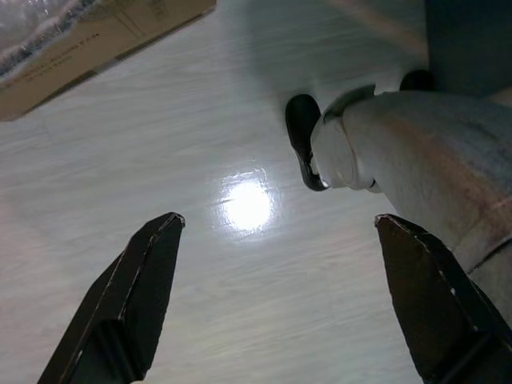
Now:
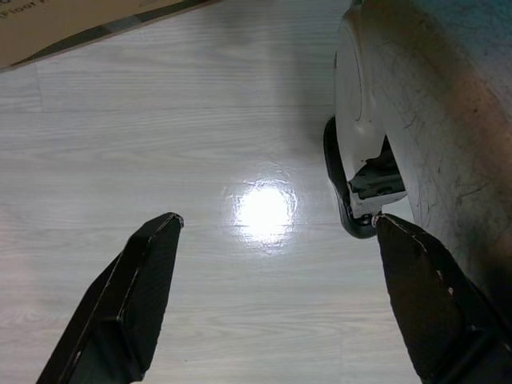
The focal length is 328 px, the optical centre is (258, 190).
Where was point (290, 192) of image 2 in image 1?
[259, 167]
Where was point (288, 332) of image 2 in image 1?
[282, 278]
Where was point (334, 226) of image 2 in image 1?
[299, 186]
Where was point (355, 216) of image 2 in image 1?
[314, 172]
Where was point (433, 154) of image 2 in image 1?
moved
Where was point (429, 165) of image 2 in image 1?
moved
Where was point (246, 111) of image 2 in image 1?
[212, 112]
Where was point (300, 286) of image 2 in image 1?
[284, 240]
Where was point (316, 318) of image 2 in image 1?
[302, 263]
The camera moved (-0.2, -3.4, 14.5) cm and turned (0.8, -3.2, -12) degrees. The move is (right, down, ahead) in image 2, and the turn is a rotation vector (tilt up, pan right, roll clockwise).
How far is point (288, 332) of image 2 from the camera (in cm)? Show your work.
Same point in image 1: (282, 278)
Lens distortion: small
With the camera's turn undone = (282, 278) rotated by (-0.8, 3.2, 12) degrees = (281, 288)
Shift in y = 288 - 332 = -44 px
Pixels from centre = 288 - 190 = 98 px
Depth = (focal length · move down - pixels from centre · move ahead) / shift = (328 · (-3.4) - 98 · 14.5) / (-44) = (-1115.2 - 1421) / (-44) = -2536.2 / (-44) = 57.6 cm
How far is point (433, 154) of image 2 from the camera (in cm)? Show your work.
Same point in image 1: it moved, so can't triangulate
Depth by eye ≈ 10.1 cm
